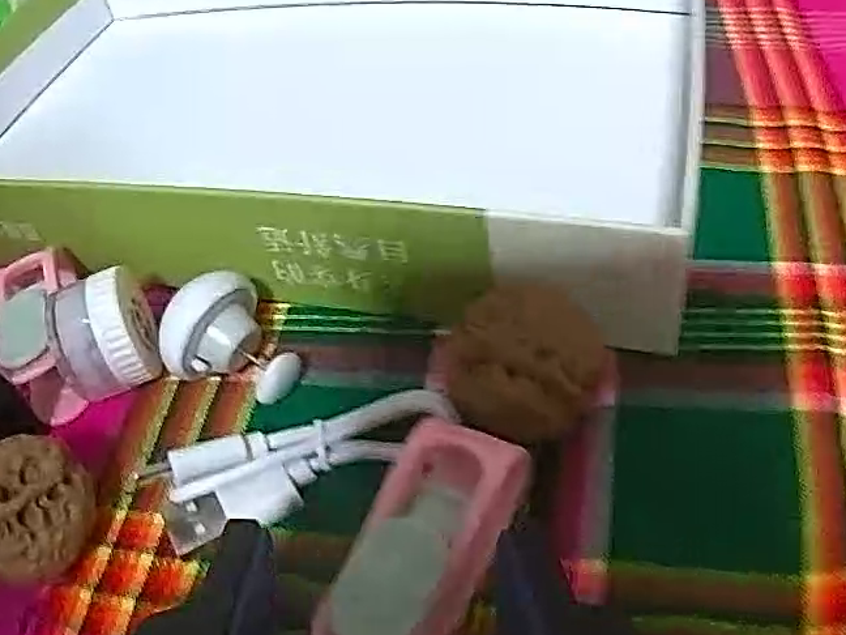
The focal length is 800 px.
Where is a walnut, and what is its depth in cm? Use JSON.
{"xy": [518, 362], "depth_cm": 14.0}
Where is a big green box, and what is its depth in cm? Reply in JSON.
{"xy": [172, 217], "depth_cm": 17.5}
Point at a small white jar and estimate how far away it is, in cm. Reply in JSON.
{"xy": [109, 333], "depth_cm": 16.4}
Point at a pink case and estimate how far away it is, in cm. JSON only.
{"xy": [419, 563], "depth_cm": 11.5}
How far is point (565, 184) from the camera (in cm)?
19.6
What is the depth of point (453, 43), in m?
0.248
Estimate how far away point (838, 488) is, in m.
0.132
